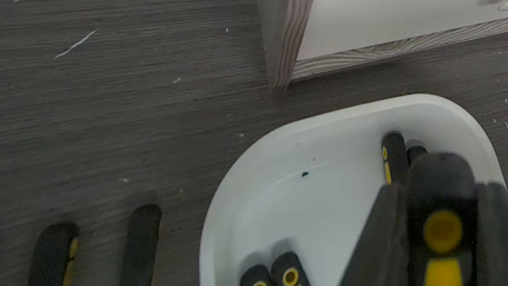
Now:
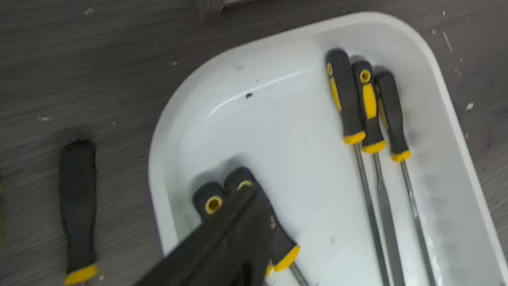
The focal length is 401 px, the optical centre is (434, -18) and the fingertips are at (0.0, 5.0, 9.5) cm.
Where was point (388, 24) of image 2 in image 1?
[444, 108]
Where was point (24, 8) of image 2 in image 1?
[127, 74]
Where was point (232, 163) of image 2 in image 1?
[281, 247]
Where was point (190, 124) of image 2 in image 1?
[246, 200]
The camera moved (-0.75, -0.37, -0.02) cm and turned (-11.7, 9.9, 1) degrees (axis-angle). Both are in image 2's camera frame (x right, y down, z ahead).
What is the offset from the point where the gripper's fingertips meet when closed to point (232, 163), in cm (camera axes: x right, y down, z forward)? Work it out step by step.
In image 1: (281, 247)
Lens distortion: small, but non-square pixels can throw off triangulation
Estimated depth ~ 24.5 cm
Right of the camera ~ -12.4 cm
Down from the camera ~ 10.4 cm
Offset = (right, down, depth) - fingertips = (-12.4, 10.4, 24.5) - (0.0, 5.0, 9.5) = (-12.4, 5.4, 15.0) cm
If I closed now, would that point be between the fingertips? no
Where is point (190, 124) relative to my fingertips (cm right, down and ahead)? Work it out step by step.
In image 1: (246, 200)
Lens distortion: small, but non-square pixels can throw off triangulation
Estimated depth ~ 23.8 cm
Right of the camera ~ -14.6 cm
Down from the camera ~ 7.9 cm
Offset = (right, down, depth) - fingertips = (-14.6, 7.9, 23.8) - (0.0, 5.0, 9.5) = (-14.6, 2.9, 14.3) cm
If I closed now, would that point be between the fingertips? no
